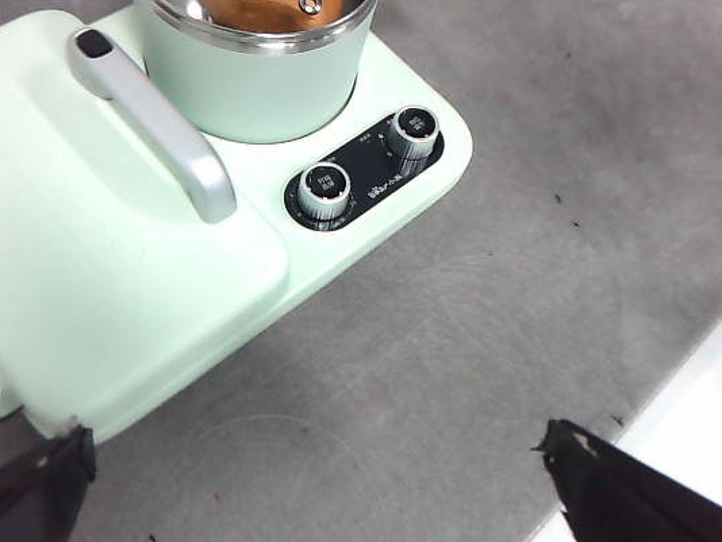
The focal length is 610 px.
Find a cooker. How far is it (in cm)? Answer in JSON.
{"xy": [56, 241], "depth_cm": 34.1}
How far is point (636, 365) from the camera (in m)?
0.45
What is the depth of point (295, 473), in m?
0.39
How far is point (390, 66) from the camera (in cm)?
46.9
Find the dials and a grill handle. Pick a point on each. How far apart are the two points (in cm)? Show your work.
Dials: at (325, 193), depth ≈ 39.5 cm
Grill handle: at (156, 125), depth ≈ 33.6 cm
Gap in the image plane ≈ 9.7 cm
Depth gap = 39.5 − 33.6 = 5.9 cm
Total distance = √(gap in the image plane² + depth gap²) = √(9.7² + 5.9²) = 11.4 cm
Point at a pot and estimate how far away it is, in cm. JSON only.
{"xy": [250, 80], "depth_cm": 36.9}
